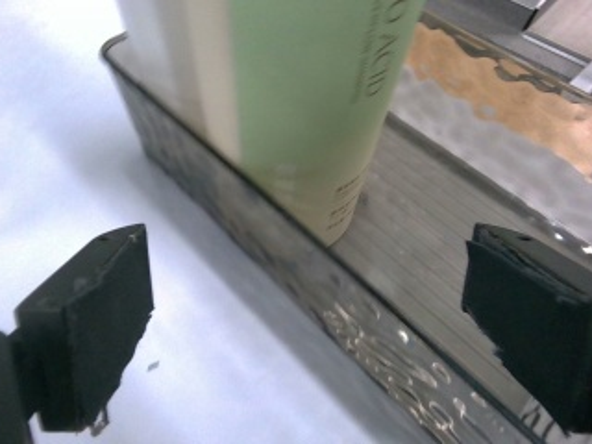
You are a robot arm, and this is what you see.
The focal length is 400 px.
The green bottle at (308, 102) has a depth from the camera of 13 centimeters.
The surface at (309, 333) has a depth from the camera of 21 centimeters.
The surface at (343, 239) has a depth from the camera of 23 centimeters.
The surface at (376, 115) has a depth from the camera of 15 centimeters.
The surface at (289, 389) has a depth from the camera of 19 centimeters.
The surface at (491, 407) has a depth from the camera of 12 centimeters.
